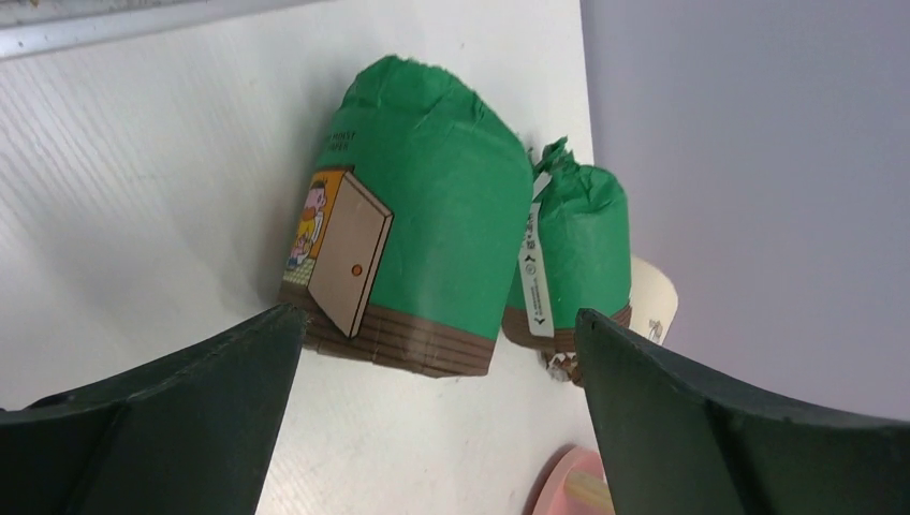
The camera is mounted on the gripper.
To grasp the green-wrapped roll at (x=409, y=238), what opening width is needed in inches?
4.2 inches
